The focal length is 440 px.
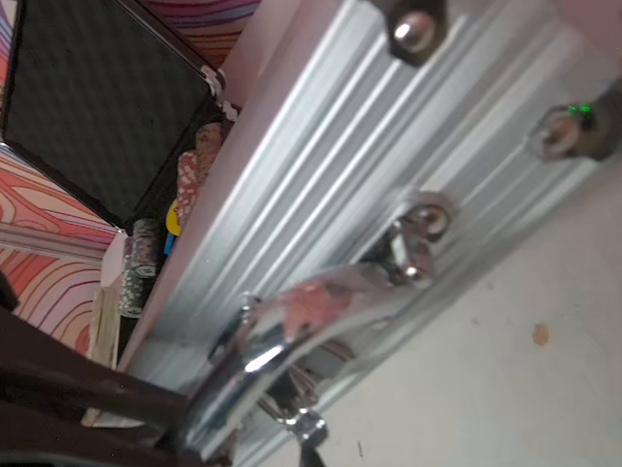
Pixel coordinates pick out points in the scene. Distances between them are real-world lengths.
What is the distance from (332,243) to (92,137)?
0.50 meters

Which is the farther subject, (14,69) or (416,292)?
(14,69)

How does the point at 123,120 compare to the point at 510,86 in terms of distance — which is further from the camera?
the point at 123,120

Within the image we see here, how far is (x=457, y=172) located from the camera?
0.10m

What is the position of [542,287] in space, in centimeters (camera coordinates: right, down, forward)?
(9.1, 2.0, 19.3)

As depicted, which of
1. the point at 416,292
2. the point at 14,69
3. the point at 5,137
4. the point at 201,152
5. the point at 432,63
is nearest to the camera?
the point at 432,63

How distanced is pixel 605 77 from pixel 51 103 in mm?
555

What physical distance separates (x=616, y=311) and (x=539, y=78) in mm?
117

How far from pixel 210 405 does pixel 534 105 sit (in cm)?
8.8

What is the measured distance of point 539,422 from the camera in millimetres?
184

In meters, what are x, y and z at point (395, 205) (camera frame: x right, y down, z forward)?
(0.018, -0.006, 0.104)

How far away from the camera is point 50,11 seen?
40.7cm

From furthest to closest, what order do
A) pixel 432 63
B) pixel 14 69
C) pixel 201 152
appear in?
1. pixel 14 69
2. pixel 201 152
3. pixel 432 63

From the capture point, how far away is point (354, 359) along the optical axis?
0.443 feet

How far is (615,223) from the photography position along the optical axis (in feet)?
0.58

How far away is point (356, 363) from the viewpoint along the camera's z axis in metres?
0.14

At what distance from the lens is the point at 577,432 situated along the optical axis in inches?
6.84

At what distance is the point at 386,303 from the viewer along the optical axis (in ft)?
0.34

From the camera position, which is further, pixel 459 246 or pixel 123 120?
pixel 123 120

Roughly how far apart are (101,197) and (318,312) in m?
0.57

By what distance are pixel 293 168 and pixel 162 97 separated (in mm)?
396

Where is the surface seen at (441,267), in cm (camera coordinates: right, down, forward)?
(3.1, 0.7, 11.4)

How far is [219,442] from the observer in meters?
0.10
